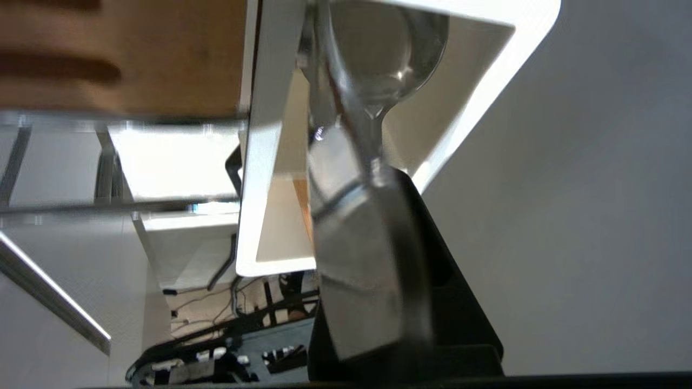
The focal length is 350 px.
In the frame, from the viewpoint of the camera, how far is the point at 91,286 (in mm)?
615

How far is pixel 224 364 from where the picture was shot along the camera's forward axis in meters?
0.410

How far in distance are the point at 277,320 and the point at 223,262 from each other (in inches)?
43.93

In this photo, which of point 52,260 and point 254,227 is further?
point 52,260

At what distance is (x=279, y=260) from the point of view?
0.189 meters

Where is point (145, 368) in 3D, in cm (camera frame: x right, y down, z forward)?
(-22.7, 19.3, 39.5)

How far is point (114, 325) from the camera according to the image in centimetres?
72.5

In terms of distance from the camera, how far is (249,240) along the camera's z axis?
0.568ft

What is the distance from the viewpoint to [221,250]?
53.53 inches

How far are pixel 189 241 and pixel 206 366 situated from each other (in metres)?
0.960

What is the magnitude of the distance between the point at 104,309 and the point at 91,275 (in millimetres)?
88

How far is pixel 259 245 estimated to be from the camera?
0.184m

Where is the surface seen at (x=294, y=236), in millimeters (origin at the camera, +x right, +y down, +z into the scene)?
(-28, 21, 194)

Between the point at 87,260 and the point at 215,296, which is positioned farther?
the point at 215,296

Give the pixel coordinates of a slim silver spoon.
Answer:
(386,60)

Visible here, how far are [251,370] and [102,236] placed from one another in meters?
0.491

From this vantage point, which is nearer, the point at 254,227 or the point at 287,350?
the point at 254,227

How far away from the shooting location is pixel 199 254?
4.455 feet
